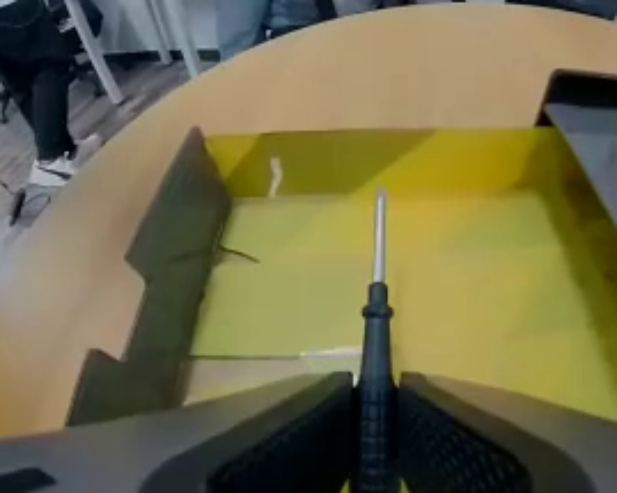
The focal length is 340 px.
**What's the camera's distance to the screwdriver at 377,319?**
0.119 m

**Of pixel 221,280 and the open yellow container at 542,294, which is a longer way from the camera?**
pixel 221,280

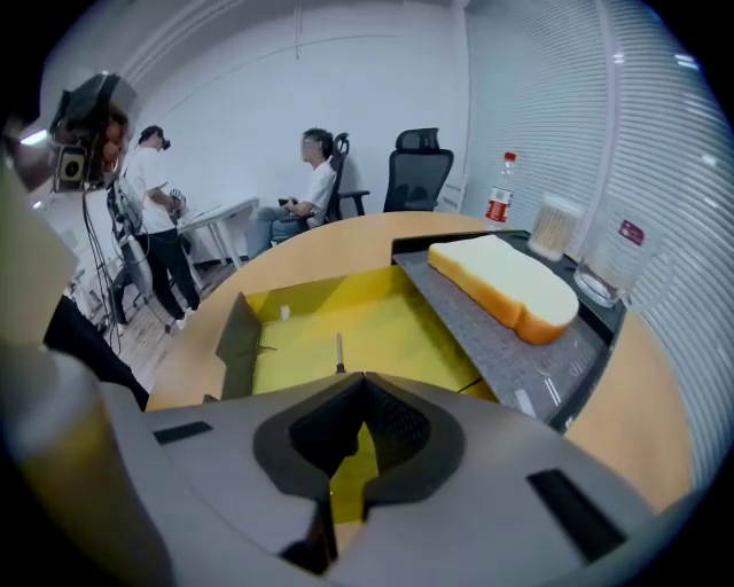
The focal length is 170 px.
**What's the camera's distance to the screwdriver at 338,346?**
0.173 m

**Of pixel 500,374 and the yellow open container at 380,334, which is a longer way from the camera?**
the yellow open container at 380,334

